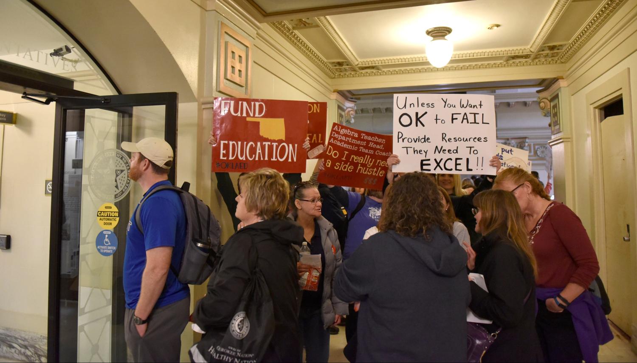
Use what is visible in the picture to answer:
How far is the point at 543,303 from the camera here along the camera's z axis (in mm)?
2211

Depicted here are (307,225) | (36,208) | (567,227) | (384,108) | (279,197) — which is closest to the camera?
(279,197)

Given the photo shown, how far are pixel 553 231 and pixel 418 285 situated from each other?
112 centimetres

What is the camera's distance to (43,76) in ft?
10.1

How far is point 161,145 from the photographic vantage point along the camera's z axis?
221 cm

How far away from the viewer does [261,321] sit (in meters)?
1.61

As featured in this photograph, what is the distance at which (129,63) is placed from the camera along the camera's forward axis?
337 centimetres

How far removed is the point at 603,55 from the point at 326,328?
4569mm

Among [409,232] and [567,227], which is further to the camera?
[567,227]

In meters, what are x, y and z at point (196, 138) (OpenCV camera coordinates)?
(-0.97, -0.34, 3.44)

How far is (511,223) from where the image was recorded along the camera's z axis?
184 cm

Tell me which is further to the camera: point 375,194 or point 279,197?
point 375,194

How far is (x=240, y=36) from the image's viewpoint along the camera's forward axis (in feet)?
12.7

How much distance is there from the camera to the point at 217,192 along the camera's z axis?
3584 millimetres

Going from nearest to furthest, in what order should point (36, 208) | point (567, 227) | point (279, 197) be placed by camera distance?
1. point (279, 197)
2. point (567, 227)
3. point (36, 208)

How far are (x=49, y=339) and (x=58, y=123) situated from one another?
1.55m

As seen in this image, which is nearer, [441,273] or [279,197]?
[441,273]

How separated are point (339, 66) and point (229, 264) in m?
5.23

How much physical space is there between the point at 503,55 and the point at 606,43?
1.28 m

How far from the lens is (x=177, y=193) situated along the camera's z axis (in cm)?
214

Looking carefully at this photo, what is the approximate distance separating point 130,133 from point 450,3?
321cm

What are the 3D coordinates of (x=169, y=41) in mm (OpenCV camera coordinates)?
(-1094, -1025, 3170)

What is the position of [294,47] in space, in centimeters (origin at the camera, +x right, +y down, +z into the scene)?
(-29, -164, 529)
